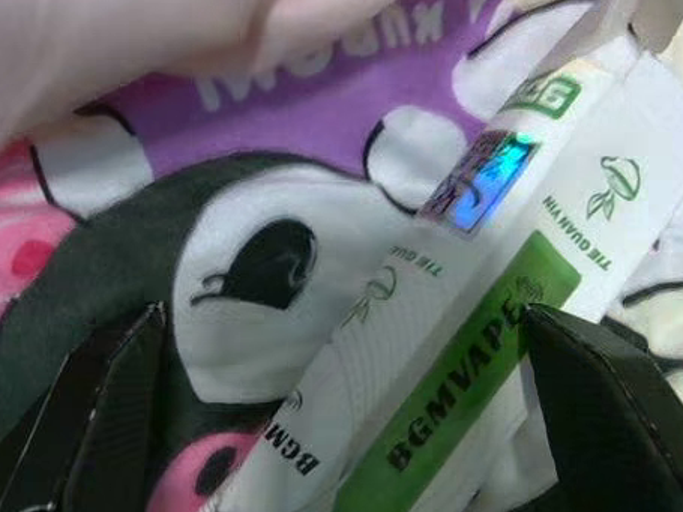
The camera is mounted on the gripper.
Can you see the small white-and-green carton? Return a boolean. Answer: True
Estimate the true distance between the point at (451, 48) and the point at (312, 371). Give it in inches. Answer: 3
